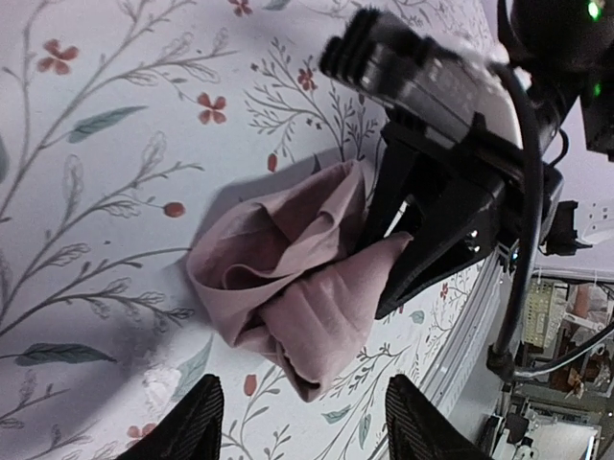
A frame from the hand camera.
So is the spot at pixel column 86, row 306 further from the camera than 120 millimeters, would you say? No
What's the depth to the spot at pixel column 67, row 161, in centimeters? 8.3 centimeters
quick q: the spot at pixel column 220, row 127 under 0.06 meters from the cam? No
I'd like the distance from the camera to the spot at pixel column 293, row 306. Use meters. 0.123 meters
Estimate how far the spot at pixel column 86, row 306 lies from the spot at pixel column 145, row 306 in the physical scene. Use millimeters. 21 millimeters
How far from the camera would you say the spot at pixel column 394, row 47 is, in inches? 2.9 inches
